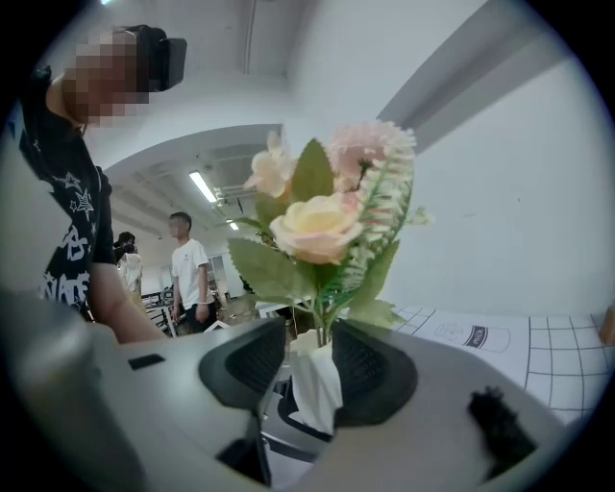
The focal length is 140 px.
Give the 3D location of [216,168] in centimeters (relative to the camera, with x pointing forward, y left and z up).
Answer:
(219.0, 168.9, 140.3)

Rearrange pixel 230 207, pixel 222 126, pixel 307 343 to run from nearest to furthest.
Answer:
pixel 307 343, pixel 222 126, pixel 230 207

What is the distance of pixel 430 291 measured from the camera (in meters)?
0.51

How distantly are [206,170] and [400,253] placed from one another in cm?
308.5

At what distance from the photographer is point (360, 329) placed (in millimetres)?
85

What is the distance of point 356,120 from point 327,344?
770 millimetres

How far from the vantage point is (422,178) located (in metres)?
0.46

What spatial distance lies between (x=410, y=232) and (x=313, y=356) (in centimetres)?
67.1

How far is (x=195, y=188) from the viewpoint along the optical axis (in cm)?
248.5

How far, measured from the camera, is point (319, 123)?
2.562 ft

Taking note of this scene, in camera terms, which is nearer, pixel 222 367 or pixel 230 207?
pixel 222 367

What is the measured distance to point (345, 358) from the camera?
8.4cm

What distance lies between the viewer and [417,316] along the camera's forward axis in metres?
0.39

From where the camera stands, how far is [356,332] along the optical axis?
0.08 meters

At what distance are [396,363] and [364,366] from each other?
2.6 cm

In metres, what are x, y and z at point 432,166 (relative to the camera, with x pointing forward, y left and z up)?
(0.403, -0.460, 0.295)

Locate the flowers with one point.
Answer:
[322, 226]

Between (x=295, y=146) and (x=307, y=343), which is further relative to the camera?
(x=295, y=146)
